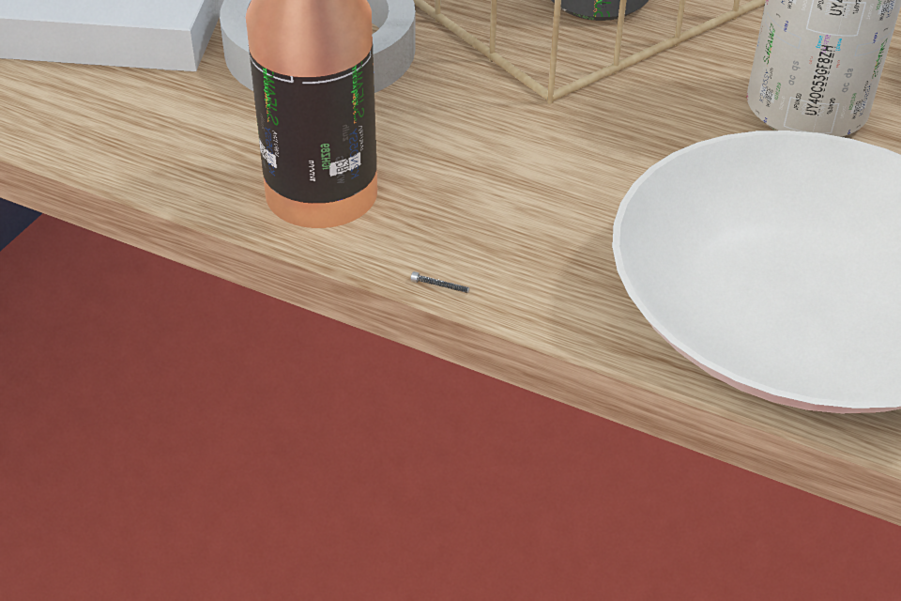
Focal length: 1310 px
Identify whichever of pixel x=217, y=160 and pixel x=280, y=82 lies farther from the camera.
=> Pixel x=217, y=160 is further away.
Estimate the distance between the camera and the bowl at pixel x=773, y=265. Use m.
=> I'd estimate 0.587 metres.
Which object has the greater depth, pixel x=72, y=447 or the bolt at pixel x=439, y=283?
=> Pixel x=72, y=447 is deeper.
